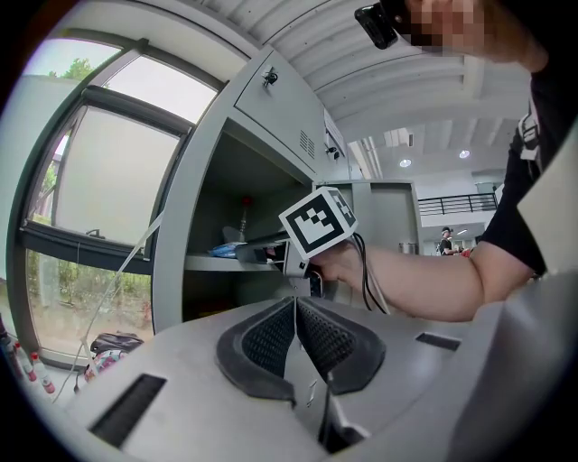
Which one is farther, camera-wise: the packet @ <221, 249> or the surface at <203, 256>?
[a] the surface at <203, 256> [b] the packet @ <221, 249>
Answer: b
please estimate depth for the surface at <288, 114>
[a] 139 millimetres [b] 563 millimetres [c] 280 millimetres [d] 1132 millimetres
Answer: c
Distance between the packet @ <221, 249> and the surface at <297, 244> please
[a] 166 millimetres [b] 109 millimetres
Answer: a
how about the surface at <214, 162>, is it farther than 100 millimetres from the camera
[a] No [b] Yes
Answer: b
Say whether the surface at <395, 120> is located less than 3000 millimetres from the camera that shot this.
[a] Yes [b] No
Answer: a
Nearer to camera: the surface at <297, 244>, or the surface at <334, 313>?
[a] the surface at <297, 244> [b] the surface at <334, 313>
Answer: b
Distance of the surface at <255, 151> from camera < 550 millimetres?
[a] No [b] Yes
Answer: b
